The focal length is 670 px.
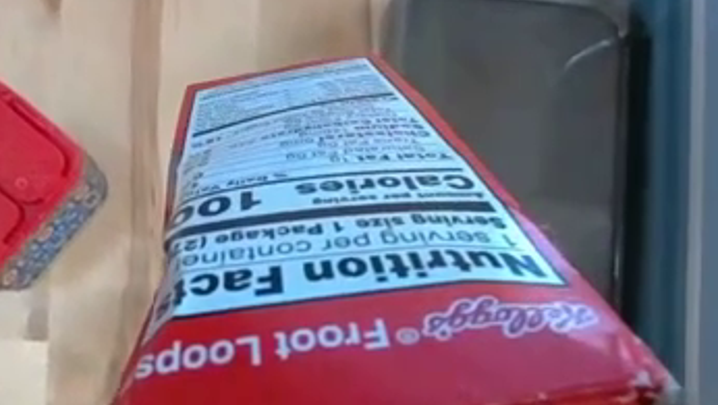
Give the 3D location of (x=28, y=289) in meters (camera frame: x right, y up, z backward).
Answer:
(-0.144, -0.038, -0.279)

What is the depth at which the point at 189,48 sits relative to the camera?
30.7 cm

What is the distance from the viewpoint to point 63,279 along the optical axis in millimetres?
283

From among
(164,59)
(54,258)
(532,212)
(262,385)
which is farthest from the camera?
(532,212)

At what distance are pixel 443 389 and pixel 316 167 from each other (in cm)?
4.0

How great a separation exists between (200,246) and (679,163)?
0.966ft

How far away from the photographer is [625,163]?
0.347 metres

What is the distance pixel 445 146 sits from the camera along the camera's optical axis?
3.27 inches

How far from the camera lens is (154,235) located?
294mm

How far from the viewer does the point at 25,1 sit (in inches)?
11.48

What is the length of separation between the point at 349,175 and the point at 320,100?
3.0cm

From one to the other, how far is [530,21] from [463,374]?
0.326 metres

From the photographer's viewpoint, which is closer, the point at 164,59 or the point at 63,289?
the point at 63,289

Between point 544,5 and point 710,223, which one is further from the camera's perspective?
point 544,5

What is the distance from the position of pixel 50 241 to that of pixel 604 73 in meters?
0.270

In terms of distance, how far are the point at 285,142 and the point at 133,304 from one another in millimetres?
227

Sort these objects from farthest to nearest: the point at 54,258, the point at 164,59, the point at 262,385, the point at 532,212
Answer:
the point at 532,212
the point at 164,59
the point at 54,258
the point at 262,385

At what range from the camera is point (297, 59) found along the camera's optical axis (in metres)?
0.318

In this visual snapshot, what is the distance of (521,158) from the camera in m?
0.339

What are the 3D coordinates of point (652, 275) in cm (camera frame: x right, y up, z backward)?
(13.3, -3.4, -32.2)

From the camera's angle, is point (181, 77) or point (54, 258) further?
point (181, 77)

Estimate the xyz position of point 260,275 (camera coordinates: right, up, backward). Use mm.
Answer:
(-9, -6, -57)

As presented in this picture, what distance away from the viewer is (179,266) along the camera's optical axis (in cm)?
6.0
